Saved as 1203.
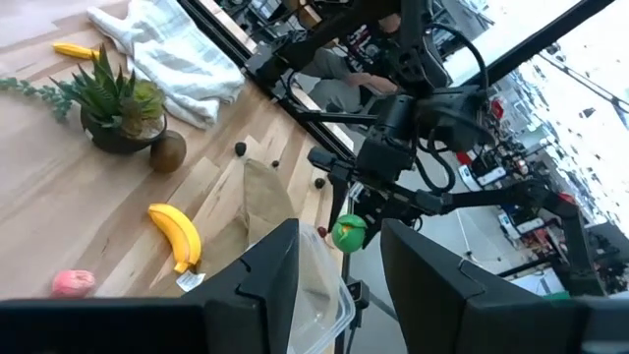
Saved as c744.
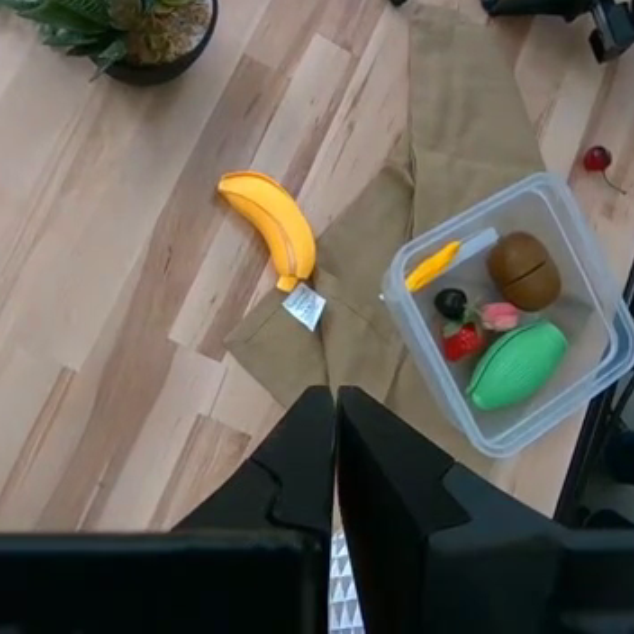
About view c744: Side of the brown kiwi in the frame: right.
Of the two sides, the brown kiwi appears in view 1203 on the left.
